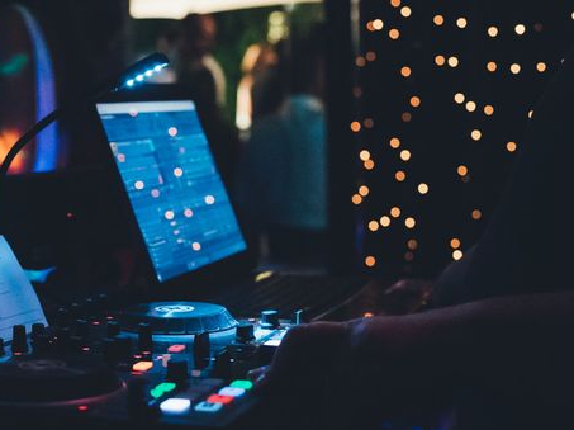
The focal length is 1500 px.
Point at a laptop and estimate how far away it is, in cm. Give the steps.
Position in the image: (198, 216)
Edges: (102, 104), (312, 317)
Span in the image = sqrt((312 - 102)^2 + (317 - 104)^2) = 299 px
True span: about 40.8 cm
Distance = focal length * true span / span in the image = 1500 * 40.8 / 299 = 204.7 cm
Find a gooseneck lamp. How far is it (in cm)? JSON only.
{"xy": [94, 94], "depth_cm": 187.4}
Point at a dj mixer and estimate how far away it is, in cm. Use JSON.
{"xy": [107, 364], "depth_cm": 155.6}
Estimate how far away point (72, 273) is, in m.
2.244
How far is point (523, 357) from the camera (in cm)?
143.9
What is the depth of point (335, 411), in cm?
147.5
